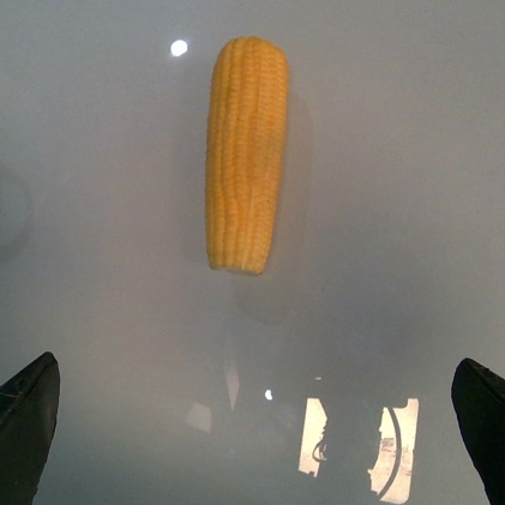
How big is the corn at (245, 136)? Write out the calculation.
True size ≈ 13.7 cm
Endpoints: (237, 270), (252, 36)
Size in the image = √((252 − 237)² + (270 − 36)²) = 234 px
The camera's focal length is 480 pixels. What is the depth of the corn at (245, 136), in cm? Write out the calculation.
Depth = focal length × true size ÷ size in the image = 480 × 13.7 ÷ 234 = 28.1 cm
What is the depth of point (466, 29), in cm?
33.3
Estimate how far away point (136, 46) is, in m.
0.39
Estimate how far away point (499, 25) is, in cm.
32.9
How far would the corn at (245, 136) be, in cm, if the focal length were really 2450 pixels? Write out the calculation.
Depth = focal length × true size ÷ size in the image = 2450 × 13.7 ÷ 234 = 143.4 cm
